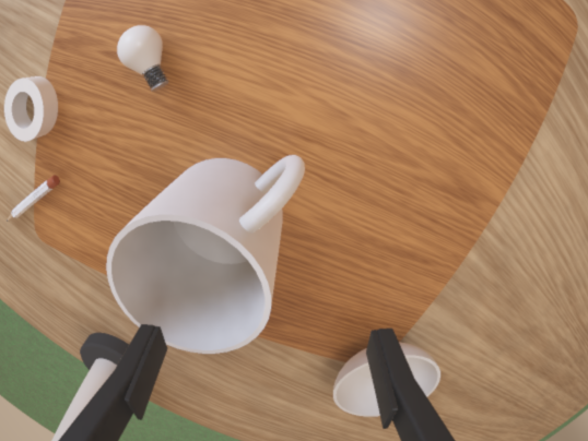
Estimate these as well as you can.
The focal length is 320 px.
[request] Camera-to-bulb @ column 143, row 55 range?
[reply] 0.164 m
[request] From the viewpoint of this shot, is the pencil @ column 35, row 197 under 0.1 m away? Answer yes or no.
[reply] no
[request] Is the bowl @ column 361, row 386 nearer to the point the photo was taken from than the surface at column 16, row 11? Answer yes or no.
[reply] no
[request] How far is the mug @ column 200, row 263 from me, looking through this camera?
[reply] 0.244 m
